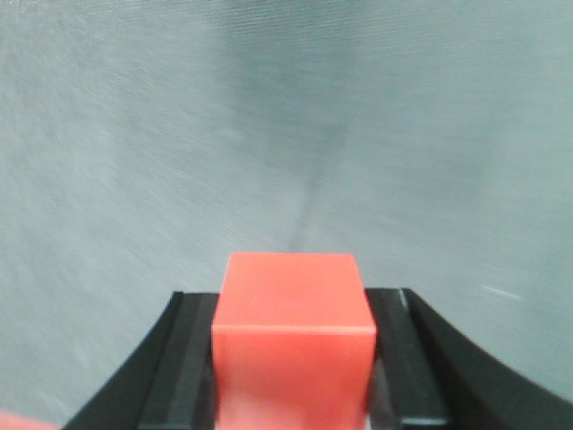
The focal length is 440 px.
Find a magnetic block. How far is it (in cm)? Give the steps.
Pixel: (295, 327)
Edges: (212, 341), (374, 341)
Size in the image = 374 − 212 = 162 px
True size ≈ 3.3 cm
Distance = focal length × true size / size in the image = 440 × 3.3 / 162 = 9.0 cm
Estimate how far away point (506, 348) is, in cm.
22.7
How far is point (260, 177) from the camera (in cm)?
21.9
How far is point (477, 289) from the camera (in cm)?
22.2
